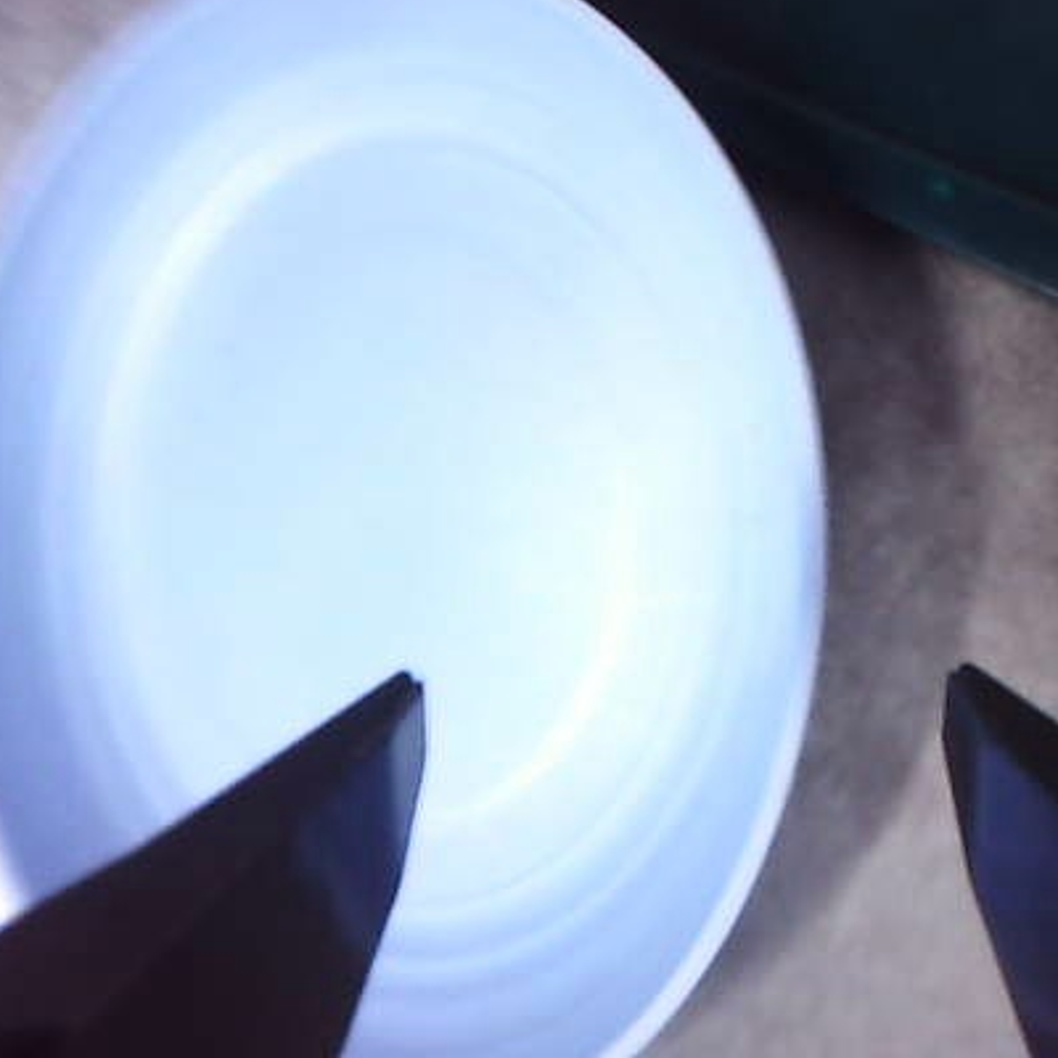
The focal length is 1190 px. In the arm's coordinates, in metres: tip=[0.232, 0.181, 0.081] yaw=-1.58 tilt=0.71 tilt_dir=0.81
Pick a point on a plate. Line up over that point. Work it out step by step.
Plate: pixel (345, 477)
Spot straight below the gripper: (899, 656)
Error right in the image ≈ -0.108 m
Error up in the image ≈ 0.027 m
Image right, in the arm's axes = (cos(yaw), sin(yaw)) = (cos(-1.58), sin(-1.58)) = (-0.009, -1.000)
Image up, in the arm's axes = (-sin(yaw), cos(yaw)) = (1.000, -0.009)
Move = error right · image right + error up · image up = -0.108 · (-0.009, -1.000) + 0.027 · (1.000, -0.009) = (0.028, 0.108) m
Goal = tip + move = (0.232, 0.181) + (0.028, 0.108) = (0.260, 0.289) m
Length of the move = √(0.028² + 0.108²) = 0.112 m
Lined up already (within 0.02 m)? 0.112 ≥ 0.02, so no
